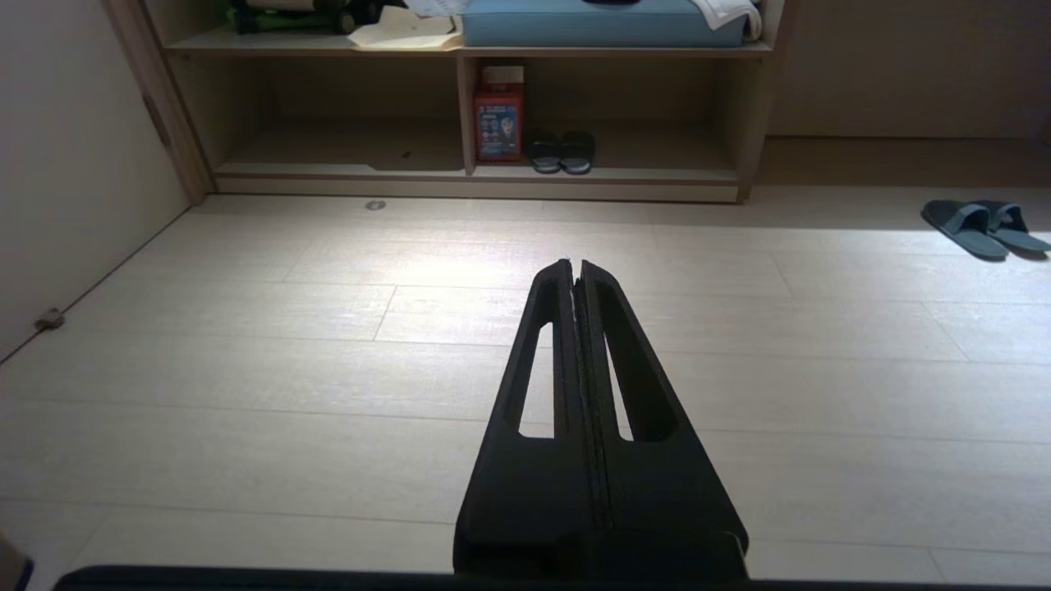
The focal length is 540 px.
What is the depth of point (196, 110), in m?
1.55
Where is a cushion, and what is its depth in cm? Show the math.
Position in the image: (505, 23)
Endpoints: (464, 23), (745, 23)
Apparent size = 745 − 464 = 281 px
Actual size ≈ 70.4 cm
Distance from the camera = focal length × actual size / apparent size = 540 × 70.4 / 281 = 135.3 cm
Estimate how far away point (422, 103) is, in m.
1.94
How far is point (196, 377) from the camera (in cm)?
105.8
